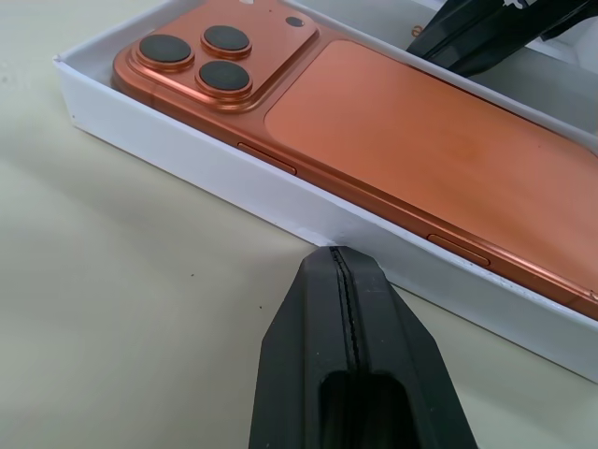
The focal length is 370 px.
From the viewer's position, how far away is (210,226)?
0.099 meters

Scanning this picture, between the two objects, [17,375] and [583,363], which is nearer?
[17,375]

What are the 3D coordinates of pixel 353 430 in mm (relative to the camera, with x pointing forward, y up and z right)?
(58, -33, 9)

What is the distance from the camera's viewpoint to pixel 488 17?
13.8 centimetres

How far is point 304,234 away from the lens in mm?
101

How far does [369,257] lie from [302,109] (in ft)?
0.152

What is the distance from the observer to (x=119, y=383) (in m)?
0.074

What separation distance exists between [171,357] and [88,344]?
18mm

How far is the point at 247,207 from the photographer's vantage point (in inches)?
4.05

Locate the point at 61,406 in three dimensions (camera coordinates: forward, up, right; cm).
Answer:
(7.0, -3.5, -4.6)

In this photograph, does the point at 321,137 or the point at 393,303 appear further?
the point at 321,137

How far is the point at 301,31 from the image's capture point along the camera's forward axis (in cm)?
12.8

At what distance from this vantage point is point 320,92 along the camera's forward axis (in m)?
0.112

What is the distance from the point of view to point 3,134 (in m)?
0.102

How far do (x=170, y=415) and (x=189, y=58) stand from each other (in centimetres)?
8.9

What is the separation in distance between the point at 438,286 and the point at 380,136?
4.4 centimetres

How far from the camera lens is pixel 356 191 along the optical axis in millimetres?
92

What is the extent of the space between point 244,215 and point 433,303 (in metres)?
0.057

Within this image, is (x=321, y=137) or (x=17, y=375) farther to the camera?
(x=321, y=137)

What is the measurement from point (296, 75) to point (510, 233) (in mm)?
76

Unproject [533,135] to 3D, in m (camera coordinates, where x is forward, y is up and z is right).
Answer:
(0.129, 0.032, 0.082)
